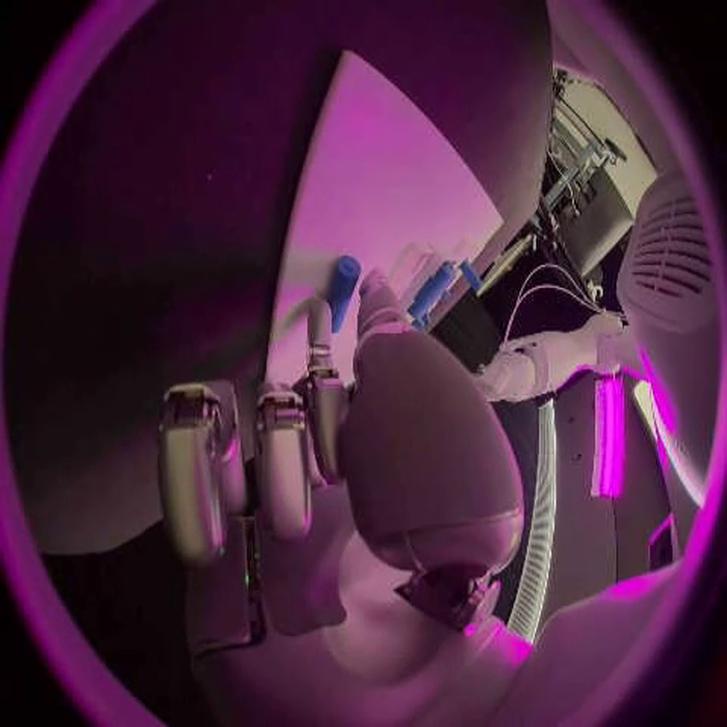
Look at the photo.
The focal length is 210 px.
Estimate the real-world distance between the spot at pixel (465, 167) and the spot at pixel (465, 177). Straight line: 1.1 centimetres.
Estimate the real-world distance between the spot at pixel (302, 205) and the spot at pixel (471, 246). Straight line: 28.6 centimetres.
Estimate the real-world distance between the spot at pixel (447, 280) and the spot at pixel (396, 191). Straight line: 11.0 centimetres.
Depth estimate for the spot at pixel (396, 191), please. Looks like 9.7 centimetres.
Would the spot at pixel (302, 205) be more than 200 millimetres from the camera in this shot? no
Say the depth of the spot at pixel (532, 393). I'd say 33.4 centimetres.
